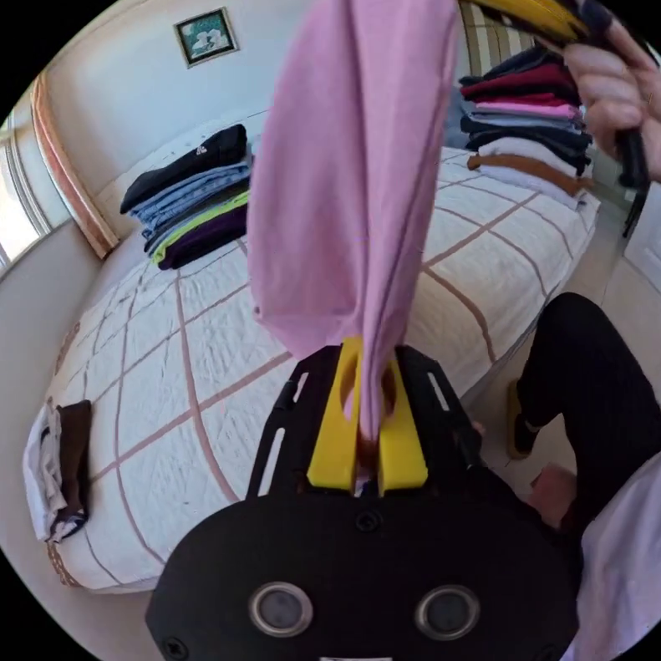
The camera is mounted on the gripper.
What distance separates the spot at pixel (216, 357) from the camera?
a. 31 centimetres
b. 17 centimetres
=> a.
Depth to the spot at pixel (188, 270), please.
a. 85 centimetres
b. 22 centimetres
c. 54 centimetres
d. 34 centimetres
=> c.
Please compute the straight-line distance between the spot at pixel (188, 270) and the spot at pixel (216, 357).
a. 37 centimetres
b. 22 centimetres
c. 60 centimetres
d. 98 centimetres
=> a.
Straight-line distance, the spot at pixel (516, 165) to the spot at pixel (430, 348)?
a. 134 centimetres
b. 279 centimetres
c. 64 centimetres
d. 31 centimetres
=> c.
The spot at pixel (165, 411) or the spot at pixel (497, 151): which one is farther away from the camera?
a. the spot at pixel (497, 151)
b. the spot at pixel (165, 411)
=> a.
